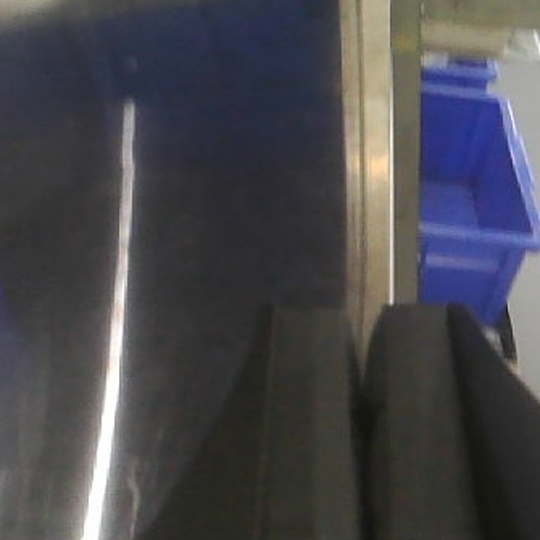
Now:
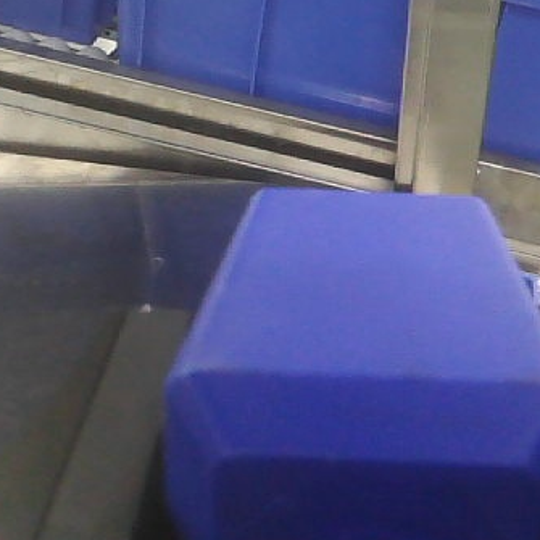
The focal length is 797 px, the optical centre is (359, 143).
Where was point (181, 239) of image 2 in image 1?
[121, 49]
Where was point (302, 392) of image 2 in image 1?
out of view
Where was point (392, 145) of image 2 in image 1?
out of view
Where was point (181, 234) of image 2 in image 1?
[120, 45]
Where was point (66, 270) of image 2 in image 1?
[3, 86]
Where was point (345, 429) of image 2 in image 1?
out of view
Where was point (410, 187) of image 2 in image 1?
out of view
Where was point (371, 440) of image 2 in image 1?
out of view
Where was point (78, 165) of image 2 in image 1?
out of view
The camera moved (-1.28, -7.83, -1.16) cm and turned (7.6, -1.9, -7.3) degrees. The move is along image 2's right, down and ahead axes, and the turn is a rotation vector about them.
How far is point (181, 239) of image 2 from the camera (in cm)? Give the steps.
In image 1: (121, 49)
Lens distortion: small
With the camera's turn undone = (121, 49) rotated by (-7.6, 1.9, 7.3) degrees = (158, 128)
Parallax in y = 128 - 239 = -111 px
Pixels from centre = 128 - 143 = -15 px
Depth = (focal length * move down - pixels from centre * move ahead) / parallax = (797 * (-7.83) - (-15) * (-1.16)) / (-111) = (-6240.51 - 17.4) / (-111) = -6257.91 / (-111) = 56.4 cm
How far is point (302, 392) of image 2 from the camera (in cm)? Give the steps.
In image 1: out of view, so can't triangulate
Depth ≈ 7.4 cm
